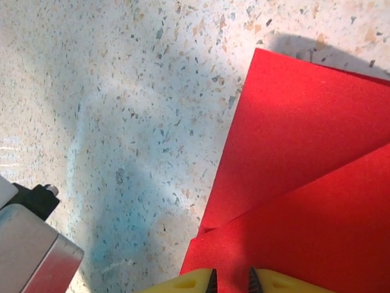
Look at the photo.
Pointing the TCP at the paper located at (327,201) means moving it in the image up.
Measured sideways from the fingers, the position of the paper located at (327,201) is 2.4 centimeters to the right.
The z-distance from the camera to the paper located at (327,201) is 7.6 centimeters.
